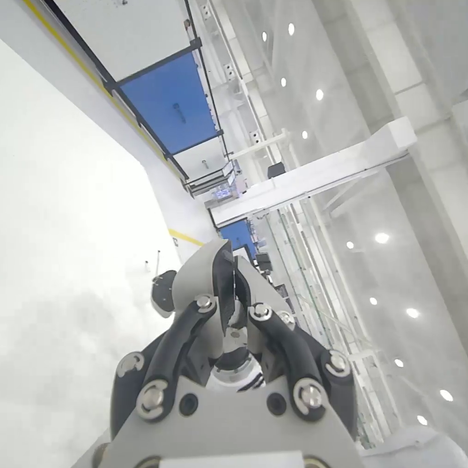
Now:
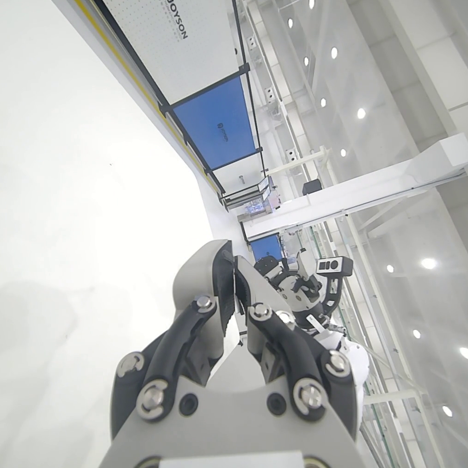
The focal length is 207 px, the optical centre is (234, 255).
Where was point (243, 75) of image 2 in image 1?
[196, 50]
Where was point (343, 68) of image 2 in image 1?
[300, 46]
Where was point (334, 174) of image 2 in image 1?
[296, 157]
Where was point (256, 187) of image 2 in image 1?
[221, 172]
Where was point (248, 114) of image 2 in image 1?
[205, 94]
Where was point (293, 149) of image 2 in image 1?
[257, 130]
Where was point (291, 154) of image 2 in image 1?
[255, 136]
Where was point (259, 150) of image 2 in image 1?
[220, 132]
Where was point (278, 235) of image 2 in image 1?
[246, 219]
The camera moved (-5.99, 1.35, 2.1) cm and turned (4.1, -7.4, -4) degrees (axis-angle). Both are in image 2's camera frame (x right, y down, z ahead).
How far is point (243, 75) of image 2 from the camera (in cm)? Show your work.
Match in image 1: (196, 50)
Lens distortion: small
With the camera's turn undone = (196, 50) rotated by (-4.1, 7.4, 4) degrees = (237, 78)
Disparity in x = 237 − 243 = -6 px, too small to triangulate
Depth by eye ≈ 203.2 cm
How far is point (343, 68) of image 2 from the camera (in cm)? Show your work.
Match in image 1: (300, 46)
Lens distortion: small
With the camera's turn undone = (300, 46) rotated by (-4.1, 7.4, 4) degrees = (339, 70)
Disparity in x = 339 − 343 = -4 px, too small to triangulate
Depth by eye ≈ 420.1 cm
